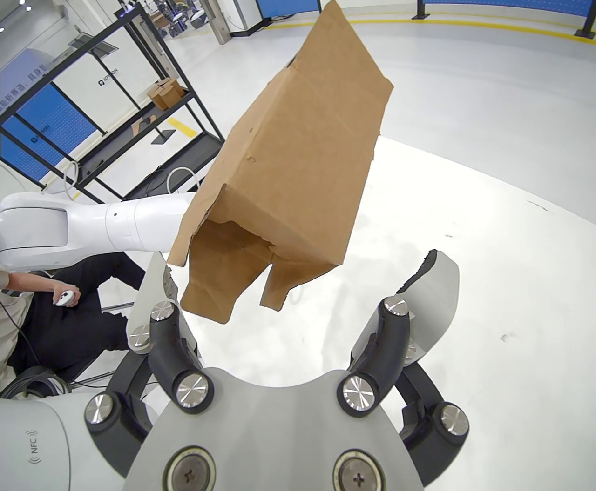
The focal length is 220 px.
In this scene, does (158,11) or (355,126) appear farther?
(158,11)

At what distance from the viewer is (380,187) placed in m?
0.445

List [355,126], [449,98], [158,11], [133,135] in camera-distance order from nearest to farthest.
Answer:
[355,126], [133,135], [449,98], [158,11]

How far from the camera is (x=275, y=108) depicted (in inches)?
4.41

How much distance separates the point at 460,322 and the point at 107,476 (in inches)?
19.29

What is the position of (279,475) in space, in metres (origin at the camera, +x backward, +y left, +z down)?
(-0.045, 0.000, 0.050)

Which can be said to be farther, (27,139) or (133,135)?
(27,139)

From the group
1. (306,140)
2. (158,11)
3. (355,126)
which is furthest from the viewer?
(158,11)

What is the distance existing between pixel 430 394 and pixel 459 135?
170.4cm

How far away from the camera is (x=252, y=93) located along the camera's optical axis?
2.509 meters

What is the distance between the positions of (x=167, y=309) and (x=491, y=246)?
0.435 m

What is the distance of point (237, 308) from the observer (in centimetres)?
42.8

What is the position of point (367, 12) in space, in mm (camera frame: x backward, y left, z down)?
(-2411, -1083, -2751)

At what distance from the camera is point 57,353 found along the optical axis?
75.5cm

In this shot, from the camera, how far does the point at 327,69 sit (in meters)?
0.130

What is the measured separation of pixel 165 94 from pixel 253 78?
196.2 cm

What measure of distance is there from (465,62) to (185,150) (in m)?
2.238

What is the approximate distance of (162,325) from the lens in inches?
3.27

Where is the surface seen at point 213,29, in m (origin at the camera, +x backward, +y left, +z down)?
(-3.888, 1.167, -3.922)

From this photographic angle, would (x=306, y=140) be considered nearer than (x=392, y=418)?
Yes

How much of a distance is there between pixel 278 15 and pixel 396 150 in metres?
4.615

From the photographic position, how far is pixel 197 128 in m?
2.579

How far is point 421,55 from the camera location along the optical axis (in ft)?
5.726
